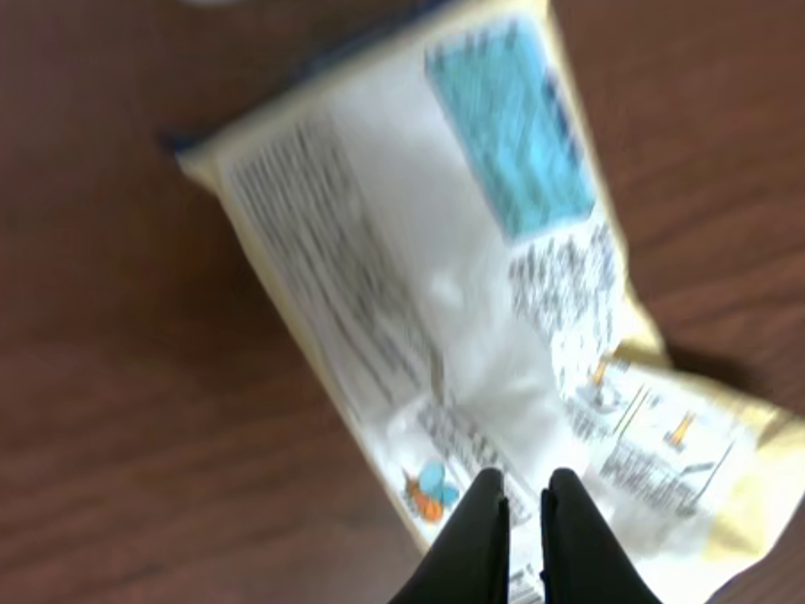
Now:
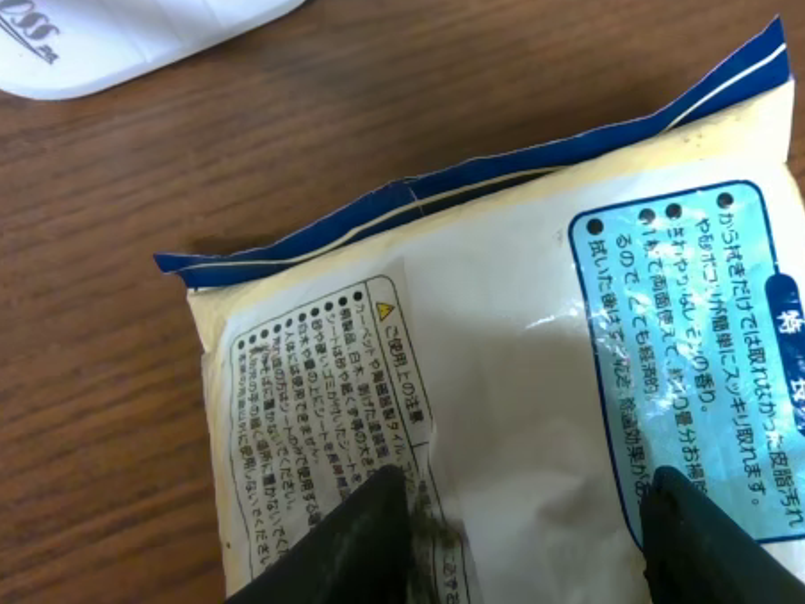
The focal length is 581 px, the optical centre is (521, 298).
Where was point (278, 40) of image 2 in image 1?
out of view
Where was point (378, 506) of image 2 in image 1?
on the gripper
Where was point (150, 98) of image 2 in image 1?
[263, 4]
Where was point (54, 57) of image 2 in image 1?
out of view
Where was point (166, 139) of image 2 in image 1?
[280, 37]
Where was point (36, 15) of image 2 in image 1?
out of view
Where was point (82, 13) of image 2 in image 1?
out of view
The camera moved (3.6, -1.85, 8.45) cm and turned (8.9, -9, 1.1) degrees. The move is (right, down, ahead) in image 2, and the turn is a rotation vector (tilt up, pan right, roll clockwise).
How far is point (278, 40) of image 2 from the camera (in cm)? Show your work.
Match in image 1: out of view, so can't triangulate
Depth ≈ 15.6 cm
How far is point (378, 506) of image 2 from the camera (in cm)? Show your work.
Match in image 1: it moves with the camera, so can't triangulate
Depth ≈ 8.0 cm
